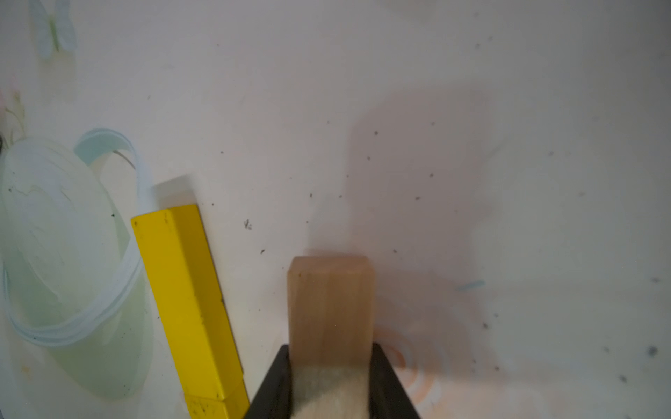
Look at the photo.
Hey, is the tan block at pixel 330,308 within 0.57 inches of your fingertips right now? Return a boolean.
false

